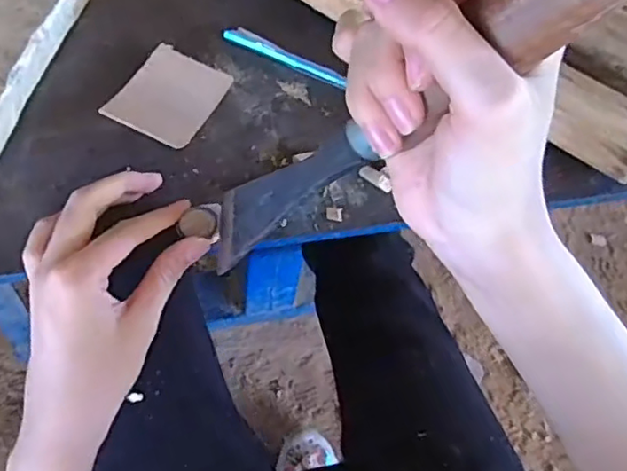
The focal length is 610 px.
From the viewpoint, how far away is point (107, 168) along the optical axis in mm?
376

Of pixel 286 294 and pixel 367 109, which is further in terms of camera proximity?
pixel 286 294

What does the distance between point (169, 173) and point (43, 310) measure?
119mm

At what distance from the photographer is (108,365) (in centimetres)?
31.3

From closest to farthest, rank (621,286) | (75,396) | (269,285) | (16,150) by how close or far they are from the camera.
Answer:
(75,396) → (16,150) → (269,285) → (621,286)

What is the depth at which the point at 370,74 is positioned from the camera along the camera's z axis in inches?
8.34

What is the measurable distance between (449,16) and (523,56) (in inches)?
1.08

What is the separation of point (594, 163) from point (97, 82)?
1.120 feet

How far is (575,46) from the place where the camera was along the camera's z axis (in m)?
0.45

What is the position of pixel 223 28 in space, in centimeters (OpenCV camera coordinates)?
(-6.8, -15.6, 44.4)

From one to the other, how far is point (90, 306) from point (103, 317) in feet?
0.03

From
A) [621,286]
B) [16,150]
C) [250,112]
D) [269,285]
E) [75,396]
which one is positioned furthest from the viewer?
[621,286]

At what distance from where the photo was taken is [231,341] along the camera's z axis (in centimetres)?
108.0

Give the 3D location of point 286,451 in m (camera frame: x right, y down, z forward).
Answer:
(-0.045, 0.342, 1.010)

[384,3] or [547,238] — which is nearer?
[384,3]

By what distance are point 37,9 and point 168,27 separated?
93 mm

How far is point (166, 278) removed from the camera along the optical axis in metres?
0.34

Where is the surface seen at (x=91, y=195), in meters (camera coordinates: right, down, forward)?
(-0.123, -0.022, 0.331)

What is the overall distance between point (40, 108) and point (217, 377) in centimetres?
27.5

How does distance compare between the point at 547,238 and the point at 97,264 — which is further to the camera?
the point at 97,264

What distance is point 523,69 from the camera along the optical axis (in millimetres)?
193

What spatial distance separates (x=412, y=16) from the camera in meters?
0.18

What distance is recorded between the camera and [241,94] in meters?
0.42
